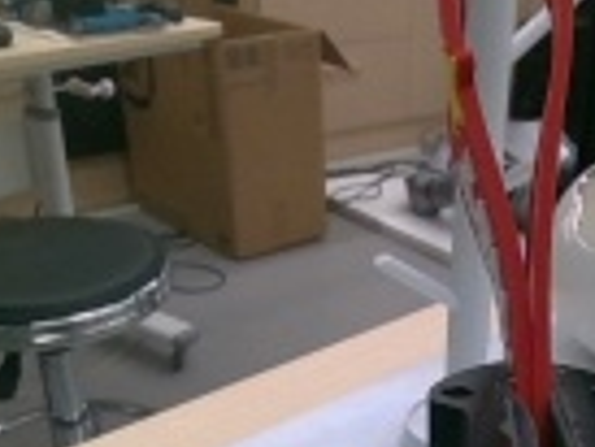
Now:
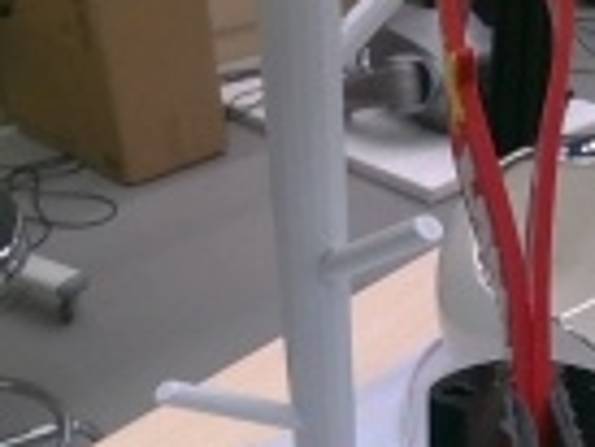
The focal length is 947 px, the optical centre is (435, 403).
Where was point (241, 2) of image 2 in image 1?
[350, 108]
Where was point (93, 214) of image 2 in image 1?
[204, 282]
